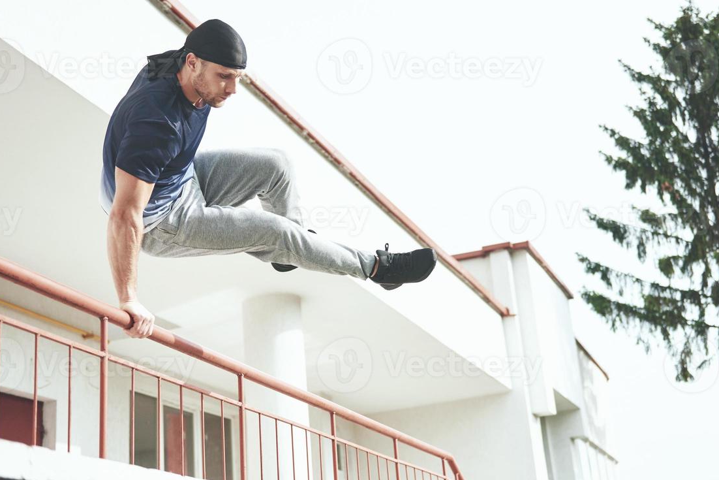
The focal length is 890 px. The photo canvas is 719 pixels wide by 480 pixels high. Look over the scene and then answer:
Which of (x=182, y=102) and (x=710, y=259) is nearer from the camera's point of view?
(x=182, y=102)

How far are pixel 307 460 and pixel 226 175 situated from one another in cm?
356

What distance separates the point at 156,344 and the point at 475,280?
4873 mm

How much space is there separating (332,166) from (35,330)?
5.58 meters

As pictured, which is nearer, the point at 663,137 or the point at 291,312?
the point at 291,312

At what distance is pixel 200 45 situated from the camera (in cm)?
354

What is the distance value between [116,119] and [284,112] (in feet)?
15.2

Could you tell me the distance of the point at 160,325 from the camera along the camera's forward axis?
35.9ft

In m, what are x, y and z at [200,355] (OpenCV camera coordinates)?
(-0.84, 0.61, 4.74)

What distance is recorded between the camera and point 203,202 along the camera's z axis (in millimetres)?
4033

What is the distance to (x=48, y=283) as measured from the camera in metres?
3.82

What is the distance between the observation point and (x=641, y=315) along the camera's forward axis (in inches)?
673

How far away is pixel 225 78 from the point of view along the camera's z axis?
355cm

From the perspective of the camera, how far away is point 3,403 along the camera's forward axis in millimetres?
9466

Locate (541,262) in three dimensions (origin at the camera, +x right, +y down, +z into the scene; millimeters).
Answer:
(3412, 429, 16522)

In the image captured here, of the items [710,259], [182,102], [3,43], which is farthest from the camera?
[710,259]

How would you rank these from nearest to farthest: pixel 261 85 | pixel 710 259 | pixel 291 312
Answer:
pixel 261 85 < pixel 291 312 < pixel 710 259

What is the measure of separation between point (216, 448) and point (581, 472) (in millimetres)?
7370

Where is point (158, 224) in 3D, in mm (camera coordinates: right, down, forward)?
(-872, -65, 3869)

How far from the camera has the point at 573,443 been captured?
16717 millimetres

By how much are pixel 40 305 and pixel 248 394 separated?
8.13ft

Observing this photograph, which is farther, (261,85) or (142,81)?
(261,85)

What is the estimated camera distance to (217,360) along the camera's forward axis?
16.7 feet
